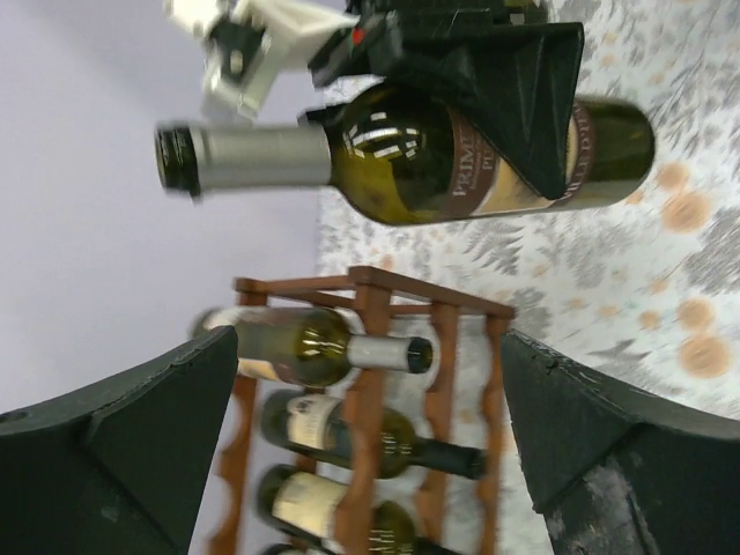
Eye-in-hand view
Input: How much distance separates the camera from pixel (201, 130) (cm)? Just the number.
Output: 17.9
Input: Need the closer of pixel (180, 140) and pixel (646, 473) to the camera.
Output: pixel (646, 473)
Input: Do you think pixel (227, 205) or pixel (490, 501) is closer to the camera?
Output: pixel (490, 501)
Input: How far does pixel (414, 69) lie from the point of view of this shot (cm)? Just the number.
Output: 17.9
Input: What distance is there between pixel (227, 205) and pixel (519, 310) (cm)? Just the number.
Output: 49.5
Input: camera to pixel (519, 310) distance pls
(in cm) Just the number.
Output: 56.8
